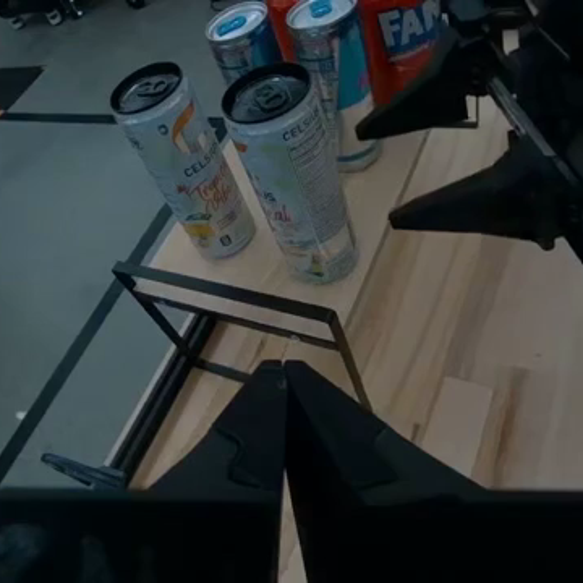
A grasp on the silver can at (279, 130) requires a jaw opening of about 0.052 m.
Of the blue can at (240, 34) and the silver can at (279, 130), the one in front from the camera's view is the silver can.
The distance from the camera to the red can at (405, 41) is 0.420 m.
